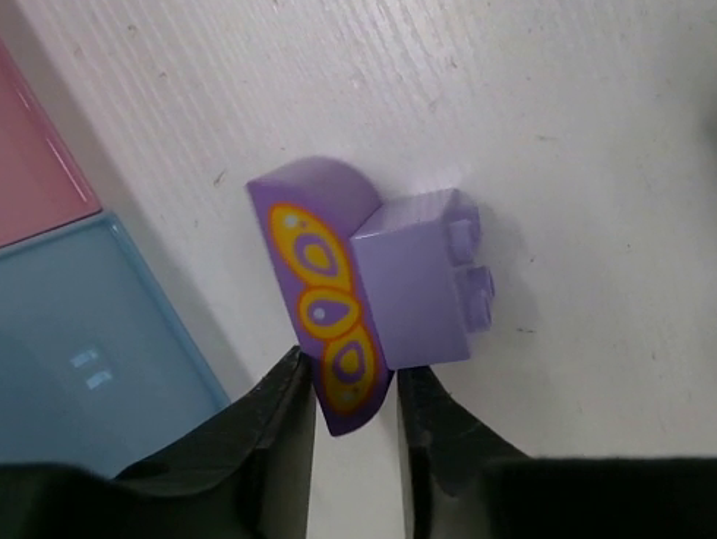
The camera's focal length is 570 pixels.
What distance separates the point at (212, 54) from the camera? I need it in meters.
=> Around 0.150 m.
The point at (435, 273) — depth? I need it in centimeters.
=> Around 11.5 cm.
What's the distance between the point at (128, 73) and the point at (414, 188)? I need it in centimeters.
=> Around 8.5 cm.
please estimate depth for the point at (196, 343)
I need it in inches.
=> Around 7.2 in.
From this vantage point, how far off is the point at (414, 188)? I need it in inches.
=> Around 5.7 in.
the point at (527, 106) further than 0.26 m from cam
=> No.
